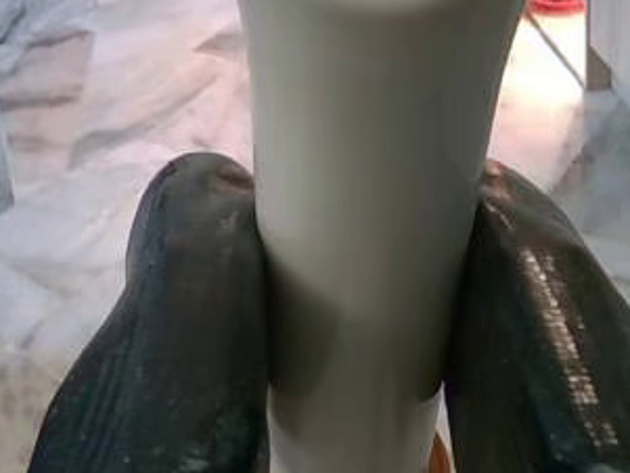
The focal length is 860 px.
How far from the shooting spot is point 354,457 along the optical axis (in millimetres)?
97

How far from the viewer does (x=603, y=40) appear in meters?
1.33

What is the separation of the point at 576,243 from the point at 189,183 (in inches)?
1.52

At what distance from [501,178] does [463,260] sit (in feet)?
0.04

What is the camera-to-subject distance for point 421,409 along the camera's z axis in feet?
0.31

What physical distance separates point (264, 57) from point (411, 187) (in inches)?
0.63

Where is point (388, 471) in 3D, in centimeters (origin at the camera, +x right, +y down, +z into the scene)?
(0.8, 2.7, 10.0)

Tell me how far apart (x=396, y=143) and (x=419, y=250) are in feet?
0.04

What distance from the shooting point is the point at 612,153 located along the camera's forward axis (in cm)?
129.5

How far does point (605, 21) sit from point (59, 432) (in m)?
1.37

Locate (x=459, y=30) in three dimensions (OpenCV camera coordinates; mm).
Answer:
(11, -15, 62)

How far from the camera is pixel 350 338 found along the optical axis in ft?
0.27

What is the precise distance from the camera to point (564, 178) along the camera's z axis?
127.5 centimetres

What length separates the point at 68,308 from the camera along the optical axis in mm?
1253

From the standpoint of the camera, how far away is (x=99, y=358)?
0.07 metres

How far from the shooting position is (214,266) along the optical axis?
0.07 meters

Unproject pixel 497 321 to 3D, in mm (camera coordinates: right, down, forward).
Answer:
(16, 7, 76)
